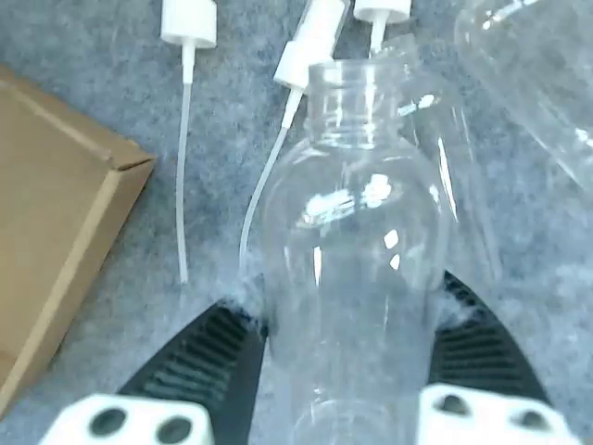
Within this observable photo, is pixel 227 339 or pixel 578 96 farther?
pixel 578 96

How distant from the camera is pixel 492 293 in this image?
0.214 m

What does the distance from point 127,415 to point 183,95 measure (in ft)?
0.466

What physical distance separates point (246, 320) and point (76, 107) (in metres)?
0.151

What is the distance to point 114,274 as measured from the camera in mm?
224

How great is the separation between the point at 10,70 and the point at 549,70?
0.246 m

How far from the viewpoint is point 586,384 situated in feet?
0.737

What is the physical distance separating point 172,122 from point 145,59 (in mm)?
30

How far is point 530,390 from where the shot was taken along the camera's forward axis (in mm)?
84

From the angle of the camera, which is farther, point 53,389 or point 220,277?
point 53,389

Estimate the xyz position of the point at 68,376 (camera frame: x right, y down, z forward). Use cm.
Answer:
(-13.2, 9.0, 24.2)

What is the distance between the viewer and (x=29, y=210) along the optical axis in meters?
0.214

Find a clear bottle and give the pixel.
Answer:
(357, 213)

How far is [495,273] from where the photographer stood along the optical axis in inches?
8.31

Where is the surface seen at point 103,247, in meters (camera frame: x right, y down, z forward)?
(-0.092, 0.012, 0.200)

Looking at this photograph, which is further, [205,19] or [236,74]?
[236,74]

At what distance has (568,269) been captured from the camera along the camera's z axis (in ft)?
0.684

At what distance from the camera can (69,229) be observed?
216 mm
